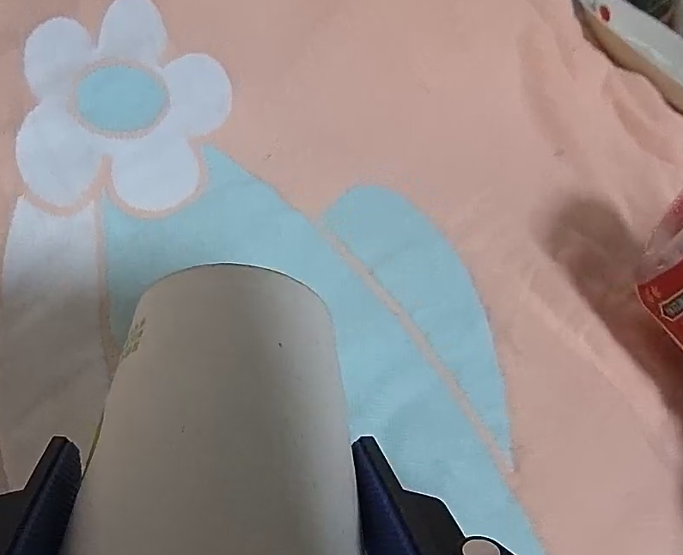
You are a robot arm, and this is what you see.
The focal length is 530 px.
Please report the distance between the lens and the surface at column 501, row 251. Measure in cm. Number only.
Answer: 21.7
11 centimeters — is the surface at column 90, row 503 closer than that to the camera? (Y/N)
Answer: Y
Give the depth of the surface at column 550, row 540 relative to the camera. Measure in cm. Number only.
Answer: 14.9
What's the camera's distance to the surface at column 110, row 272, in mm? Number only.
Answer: 180
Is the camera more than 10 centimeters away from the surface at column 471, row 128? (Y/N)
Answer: Y
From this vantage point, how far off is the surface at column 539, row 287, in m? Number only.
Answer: 0.210
